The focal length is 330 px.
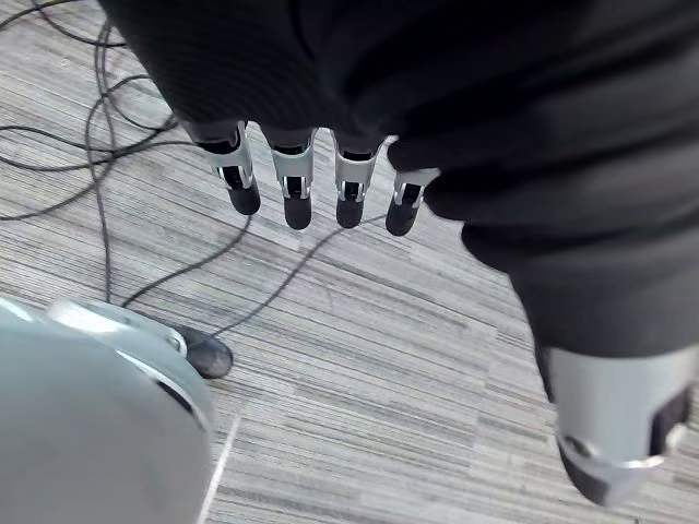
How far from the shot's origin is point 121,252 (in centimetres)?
54.6

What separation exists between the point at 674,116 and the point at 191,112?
0.315 feet

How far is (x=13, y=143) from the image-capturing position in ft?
1.703

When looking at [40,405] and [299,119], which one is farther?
[40,405]

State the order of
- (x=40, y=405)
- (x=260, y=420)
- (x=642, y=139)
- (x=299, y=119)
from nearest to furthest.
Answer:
(x=642, y=139)
(x=299, y=119)
(x=40, y=405)
(x=260, y=420)

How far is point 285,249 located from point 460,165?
0.598 metres

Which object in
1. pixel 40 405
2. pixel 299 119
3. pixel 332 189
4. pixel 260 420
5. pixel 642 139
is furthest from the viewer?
pixel 332 189

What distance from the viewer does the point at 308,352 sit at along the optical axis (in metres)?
0.617

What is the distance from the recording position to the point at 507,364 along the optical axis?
0.749 meters

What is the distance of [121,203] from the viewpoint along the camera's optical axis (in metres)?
0.556

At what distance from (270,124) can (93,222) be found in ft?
2.043

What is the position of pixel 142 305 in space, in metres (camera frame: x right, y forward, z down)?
(-0.357, 0.545, 0.055)

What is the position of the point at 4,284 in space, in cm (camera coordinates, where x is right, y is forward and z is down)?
(-53.2, 49.0, 1.9)

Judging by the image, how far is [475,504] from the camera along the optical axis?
0.677 m

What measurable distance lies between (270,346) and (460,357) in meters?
0.401

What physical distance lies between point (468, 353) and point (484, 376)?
2.52 inches

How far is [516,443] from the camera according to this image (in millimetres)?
726

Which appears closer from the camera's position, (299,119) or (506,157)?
(506,157)

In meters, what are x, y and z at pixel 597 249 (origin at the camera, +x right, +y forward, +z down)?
(0.051, 0.070, -0.005)

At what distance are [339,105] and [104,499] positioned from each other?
222mm

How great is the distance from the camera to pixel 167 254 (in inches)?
22.32

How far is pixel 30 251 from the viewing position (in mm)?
506

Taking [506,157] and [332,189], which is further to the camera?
[332,189]
